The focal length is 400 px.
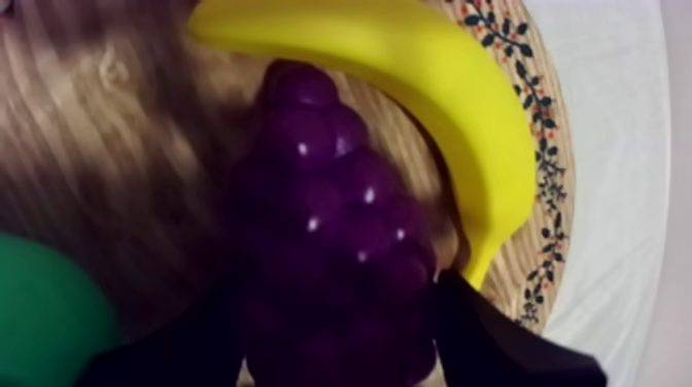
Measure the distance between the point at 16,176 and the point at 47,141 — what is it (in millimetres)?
14

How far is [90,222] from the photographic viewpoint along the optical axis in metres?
0.089

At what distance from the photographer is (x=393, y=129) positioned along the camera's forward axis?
0.391ft

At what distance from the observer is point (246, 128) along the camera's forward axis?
10.0 centimetres

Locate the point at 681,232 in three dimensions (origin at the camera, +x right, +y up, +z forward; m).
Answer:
(0.245, -0.028, 0.229)

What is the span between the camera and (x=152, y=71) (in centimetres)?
8.7

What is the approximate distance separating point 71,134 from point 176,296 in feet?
0.176

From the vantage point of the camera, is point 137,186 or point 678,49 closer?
point 137,186

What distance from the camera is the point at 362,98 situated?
11.3cm

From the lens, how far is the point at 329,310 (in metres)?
0.099

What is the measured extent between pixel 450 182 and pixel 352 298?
0.054 m

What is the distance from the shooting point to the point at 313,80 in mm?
97

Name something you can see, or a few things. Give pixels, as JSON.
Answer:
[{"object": "banana", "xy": [443, 92]}]

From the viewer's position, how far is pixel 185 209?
99 mm

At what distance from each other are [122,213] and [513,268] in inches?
5.64

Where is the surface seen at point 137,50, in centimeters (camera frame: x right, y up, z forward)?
(-5.5, 3.6, 8.4)
